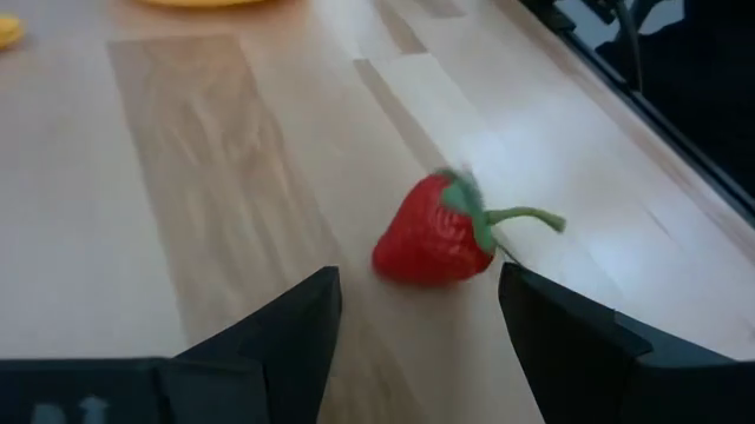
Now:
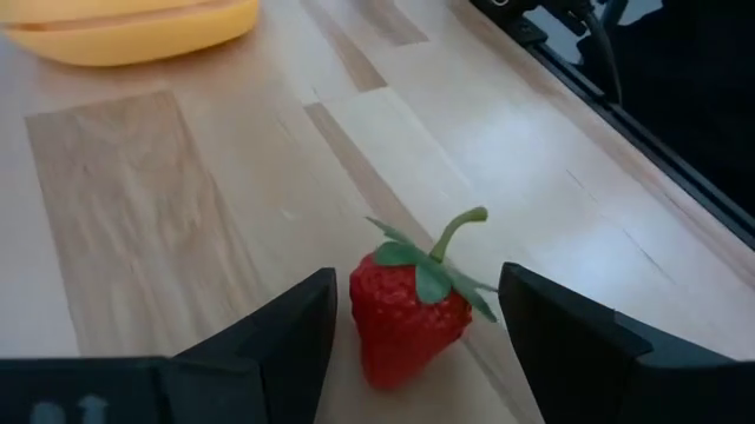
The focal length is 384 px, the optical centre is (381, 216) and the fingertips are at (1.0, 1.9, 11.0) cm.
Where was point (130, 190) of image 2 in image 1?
[198, 112]
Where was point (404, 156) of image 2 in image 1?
[442, 113]
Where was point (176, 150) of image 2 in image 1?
[238, 85]
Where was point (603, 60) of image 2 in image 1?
[628, 49]
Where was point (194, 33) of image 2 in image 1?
out of view
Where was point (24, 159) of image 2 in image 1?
[107, 77]
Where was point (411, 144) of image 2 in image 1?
[448, 104]
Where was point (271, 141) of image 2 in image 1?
[324, 89]
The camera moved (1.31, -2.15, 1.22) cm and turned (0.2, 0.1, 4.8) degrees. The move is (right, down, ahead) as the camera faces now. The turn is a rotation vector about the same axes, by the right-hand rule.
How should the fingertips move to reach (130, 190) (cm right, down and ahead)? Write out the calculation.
In image 1: (198, 112)
Lens distortion: small
With the camera's turn undone = (198, 112) rotated by (-0.2, -0.1, -4.8) degrees = (189, 129)
Shift in y = 129 − 190 = -61 px
Pixels from centre = 129 − 216 = -87 px
Depth = (focal length × move down − pixels from centre × move ahead) ÷ shift = (384 × (-2.15) − (-87) × 1.22) ÷ (-61) = (-825.6 − (-106.14)) ÷ (-61) = -719.46 ÷ (-61) = 11.8 cm
Right of the camera = (x − centre x) × depth ÷ focal length = (130 − 381) × 11.8 ÷ 384 = -7.7 cm
Down from the camera = (y − centre y) × depth ÷ focal length = (190 − 216) × 11.8 ÷ 384 = -0.8 cm
Offset = (right, down, depth) − fingertips = (-7.7, -0.8, 11.8) − (1.0, 1.9, 11.0) = (-8.7, -2.7, 0.8) cm
Between the fingers? no
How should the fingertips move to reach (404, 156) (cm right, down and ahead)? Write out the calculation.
In image 1: (442, 113)
Lens distortion: small
With the camera's turn undone = (442, 113) rotated by (-0.2, -0.1, -4.8) degrees = (432, 110)
Shift in y = 110 − 156 = -46 px
Pixels from centre = 110 − 216 = -106 px
Depth = (focal length × move down − pixels from centre × move ahead) ÷ shift = (384 × (-2.15) − (-106) × 1.22) ÷ (-46) = (-825.6 − (-129.32)) ÷ (-46) = -696.28 ÷ (-46) = 15.1 cm
Right of the camera = (x − centre x) × depth ÷ focal length = (404 − 381) × 15.1 ÷ 384 = 0.9 cm
Down from the camera = (y − centre y) × depth ÷ focal length = (156 − 216) × 15.1 ÷ 384 = -2.4 cm
Offset = (right, down, depth) − fingertips = (0.9, -2.4, 15.1) − (1.0, 1.9, 11.0) = (-0.1, -4.3, 4.1) cm
Between the fingers? no
